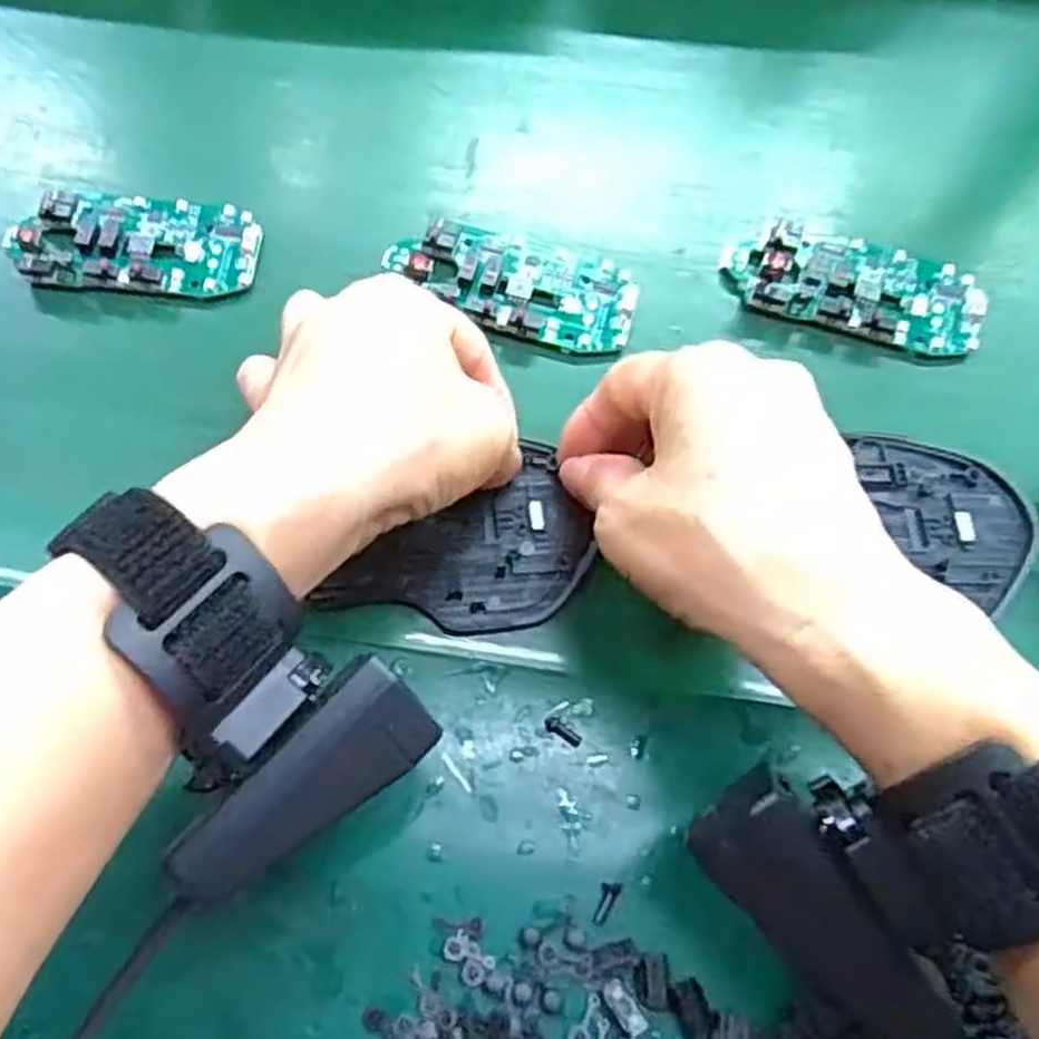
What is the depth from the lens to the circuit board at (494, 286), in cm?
34.3
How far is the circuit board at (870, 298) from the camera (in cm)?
34.8
